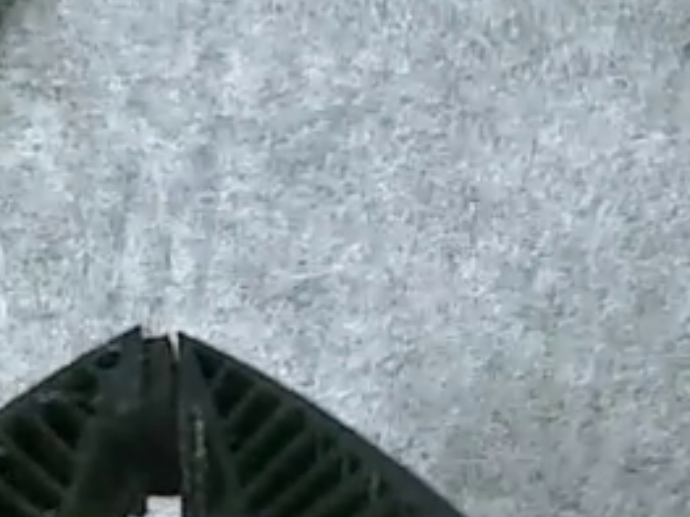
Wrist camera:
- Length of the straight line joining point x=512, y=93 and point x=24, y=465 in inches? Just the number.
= 4.3
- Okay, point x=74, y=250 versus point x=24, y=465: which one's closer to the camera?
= point x=24, y=465
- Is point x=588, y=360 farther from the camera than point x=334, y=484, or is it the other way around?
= point x=588, y=360
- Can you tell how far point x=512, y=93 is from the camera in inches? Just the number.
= 7.5
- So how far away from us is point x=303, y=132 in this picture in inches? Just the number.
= 7.5
